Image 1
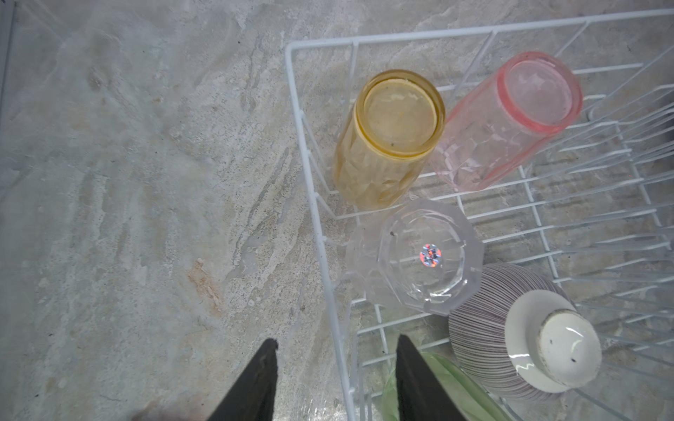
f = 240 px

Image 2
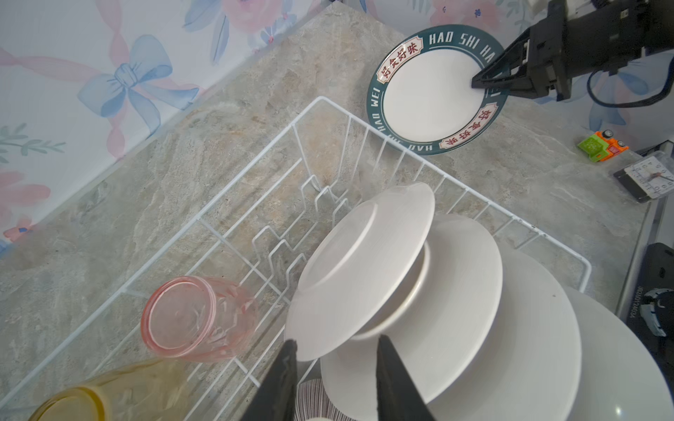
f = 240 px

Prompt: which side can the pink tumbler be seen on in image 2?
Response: left

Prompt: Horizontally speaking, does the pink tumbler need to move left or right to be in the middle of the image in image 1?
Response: left

